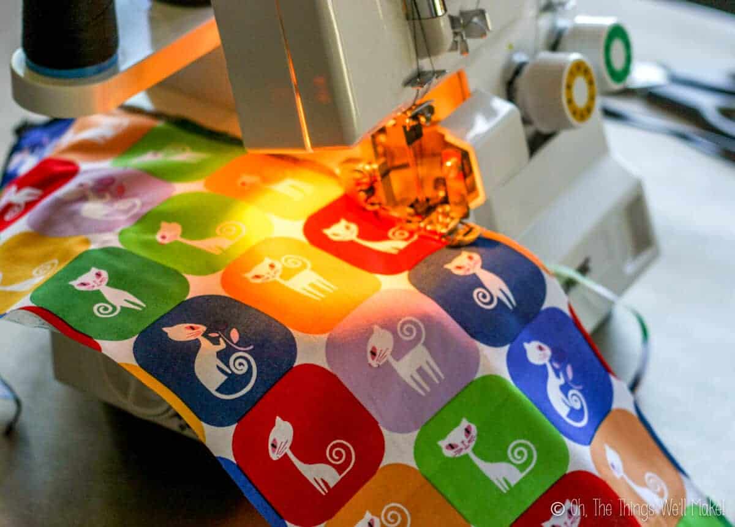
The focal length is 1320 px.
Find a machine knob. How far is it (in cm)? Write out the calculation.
Location: (555, 91)
Endpoints: (514, 100), (595, 82)
Apparent size = sqrt((595 - 514)**2 + (100 - 82)**2) = 83 px
Actual size ~ 2.8 cm
Distance = focal length * actual size / apparent size = 1320 * 2.8 / 83 = 44.5 cm
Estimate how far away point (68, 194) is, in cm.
43.7
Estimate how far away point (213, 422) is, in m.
0.36
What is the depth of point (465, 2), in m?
0.40
